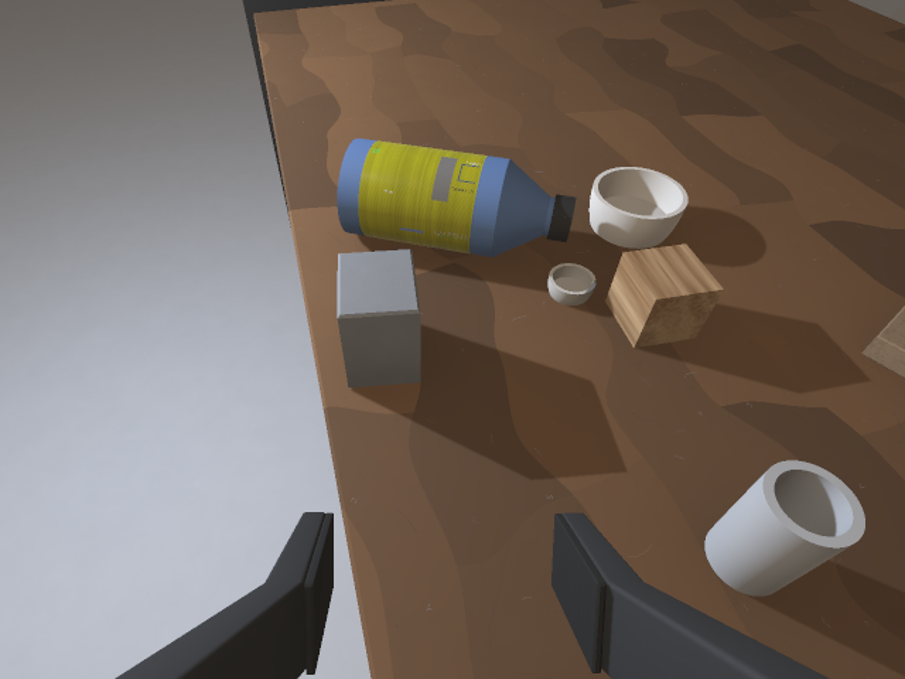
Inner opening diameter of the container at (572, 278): 2.6 centimeters
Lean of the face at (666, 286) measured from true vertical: 90 degrees
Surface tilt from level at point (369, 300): 0 degrees
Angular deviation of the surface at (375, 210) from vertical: 12 degrees
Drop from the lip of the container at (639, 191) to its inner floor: 2.2 centimeters
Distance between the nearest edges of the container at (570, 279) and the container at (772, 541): 15.0 centimeters
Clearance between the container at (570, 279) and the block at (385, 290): 9.3 centimeters
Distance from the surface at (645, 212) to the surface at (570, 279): 9.8 centimeters
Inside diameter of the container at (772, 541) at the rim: 2.7 centimeters
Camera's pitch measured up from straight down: 42 degrees
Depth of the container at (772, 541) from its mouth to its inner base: 5.4 centimeters
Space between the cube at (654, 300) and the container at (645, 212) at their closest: 4.2 centimeters
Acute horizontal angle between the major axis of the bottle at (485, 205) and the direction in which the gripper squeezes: 16 degrees
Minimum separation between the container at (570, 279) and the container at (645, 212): 4.7 centimeters
